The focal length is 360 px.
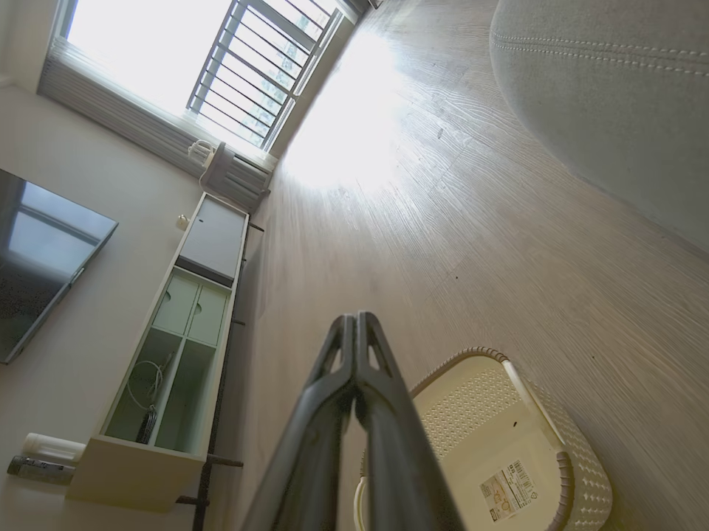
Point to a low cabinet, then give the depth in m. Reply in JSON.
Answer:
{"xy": [177, 346], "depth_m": 1.497}

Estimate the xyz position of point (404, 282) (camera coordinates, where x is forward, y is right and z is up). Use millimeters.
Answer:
(917, 126, -42)

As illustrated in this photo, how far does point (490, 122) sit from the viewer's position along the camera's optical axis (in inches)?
34.53

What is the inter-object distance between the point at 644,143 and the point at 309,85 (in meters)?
3.306

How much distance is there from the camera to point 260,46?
316.7 cm

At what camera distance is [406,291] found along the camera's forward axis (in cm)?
89.5

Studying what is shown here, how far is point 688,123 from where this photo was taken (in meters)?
0.185

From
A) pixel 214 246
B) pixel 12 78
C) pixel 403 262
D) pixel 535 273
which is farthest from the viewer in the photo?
pixel 12 78

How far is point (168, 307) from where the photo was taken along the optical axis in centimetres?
155.9

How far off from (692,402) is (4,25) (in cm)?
431.1

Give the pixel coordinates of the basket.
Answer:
[546, 443]

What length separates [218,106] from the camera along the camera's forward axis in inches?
131.08

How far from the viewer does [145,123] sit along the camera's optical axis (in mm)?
3028

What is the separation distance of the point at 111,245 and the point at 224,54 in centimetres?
210.5

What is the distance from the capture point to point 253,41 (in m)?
3.142

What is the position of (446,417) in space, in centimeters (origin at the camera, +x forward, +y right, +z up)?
(50.5, 12.8, -21.2)

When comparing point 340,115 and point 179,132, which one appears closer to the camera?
point 340,115

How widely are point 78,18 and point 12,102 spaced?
0.970m

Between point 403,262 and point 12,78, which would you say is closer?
point 403,262
